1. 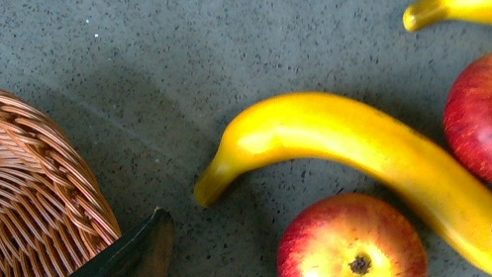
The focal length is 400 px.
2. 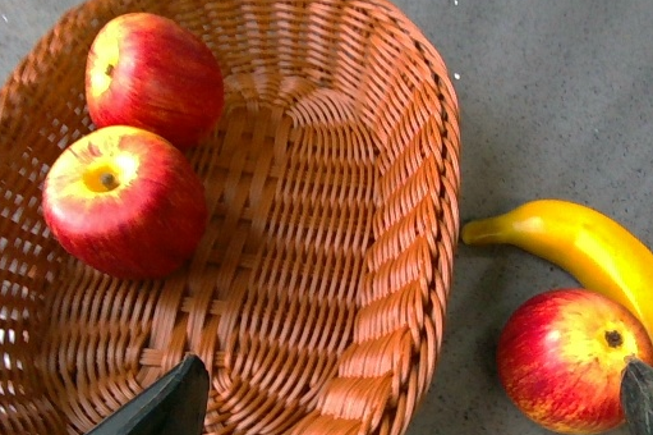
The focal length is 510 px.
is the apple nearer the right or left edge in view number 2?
Left.
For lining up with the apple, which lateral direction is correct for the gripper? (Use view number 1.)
Right.
